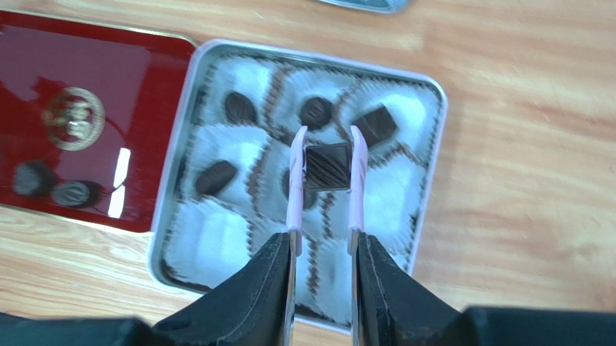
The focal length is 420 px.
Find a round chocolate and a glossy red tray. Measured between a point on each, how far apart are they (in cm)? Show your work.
Round chocolate: at (316, 110), depth ≈ 32.6 cm
Glossy red tray: at (58, 88), depth ≈ 36.8 cm
Offset across the image ≈ 23.0 cm
Depth offset = 36.8 − 32.6 = 4.2 cm
Total distance = √(offset across the image² + depth offset²) = √(23.0² + 4.2²) = 23.4 cm
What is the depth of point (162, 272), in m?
0.305
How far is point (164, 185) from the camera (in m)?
0.298
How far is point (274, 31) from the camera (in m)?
0.354
